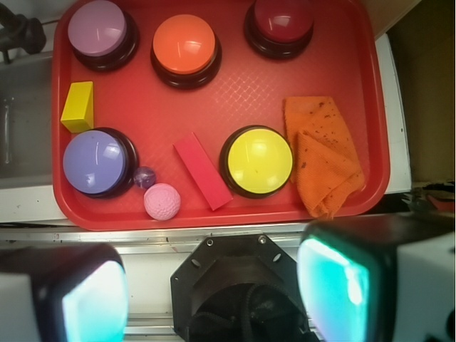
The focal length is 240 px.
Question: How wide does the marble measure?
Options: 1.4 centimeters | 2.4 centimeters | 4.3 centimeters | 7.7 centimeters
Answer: 2.4 centimeters

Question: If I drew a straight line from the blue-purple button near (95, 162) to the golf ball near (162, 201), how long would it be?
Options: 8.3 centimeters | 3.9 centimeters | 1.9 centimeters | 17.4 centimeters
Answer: 8.3 centimeters

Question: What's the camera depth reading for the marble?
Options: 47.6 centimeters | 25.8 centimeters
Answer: 25.8 centimeters

